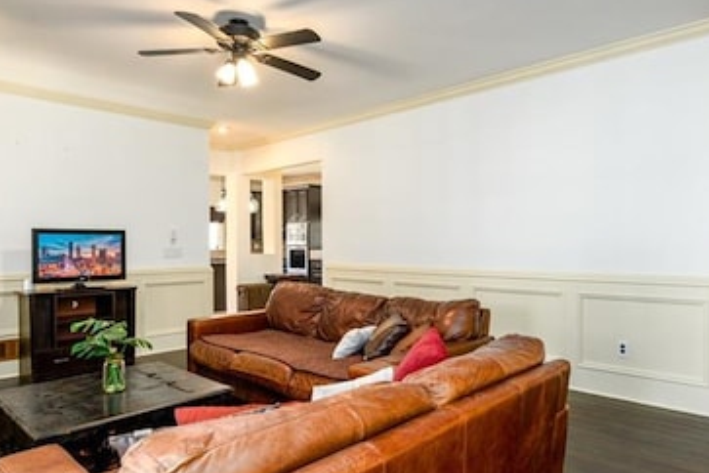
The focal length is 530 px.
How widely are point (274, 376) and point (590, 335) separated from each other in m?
2.54

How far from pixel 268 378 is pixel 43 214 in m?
3.08

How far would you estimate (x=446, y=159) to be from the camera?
5.25 meters

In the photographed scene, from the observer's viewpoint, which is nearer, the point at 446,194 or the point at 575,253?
the point at 575,253

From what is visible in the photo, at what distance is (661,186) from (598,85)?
946mm

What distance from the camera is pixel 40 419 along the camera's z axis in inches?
98.8

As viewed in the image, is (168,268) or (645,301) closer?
(645,301)

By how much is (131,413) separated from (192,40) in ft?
8.78

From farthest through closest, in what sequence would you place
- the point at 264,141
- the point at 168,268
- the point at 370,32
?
the point at 264,141
the point at 168,268
the point at 370,32

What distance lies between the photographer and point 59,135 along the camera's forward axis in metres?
5.19

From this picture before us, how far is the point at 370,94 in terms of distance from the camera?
536 cm

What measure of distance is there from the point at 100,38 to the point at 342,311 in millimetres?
2681

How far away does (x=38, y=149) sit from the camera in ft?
16.6

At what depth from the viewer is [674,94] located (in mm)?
3809

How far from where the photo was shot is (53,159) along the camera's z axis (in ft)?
16.9

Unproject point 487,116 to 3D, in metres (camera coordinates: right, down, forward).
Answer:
(1.23, -1.11, 4.93)

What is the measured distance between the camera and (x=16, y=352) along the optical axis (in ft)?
15.8

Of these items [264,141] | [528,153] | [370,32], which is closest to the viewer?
[370,32]

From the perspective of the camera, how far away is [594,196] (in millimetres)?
4225

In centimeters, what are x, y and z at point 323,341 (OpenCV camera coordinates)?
(-24, 82, 414)

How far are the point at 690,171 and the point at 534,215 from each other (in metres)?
1.21

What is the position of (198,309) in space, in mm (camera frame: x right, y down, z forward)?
(-1813, 856, 6156)

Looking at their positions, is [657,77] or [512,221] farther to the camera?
[512,221]
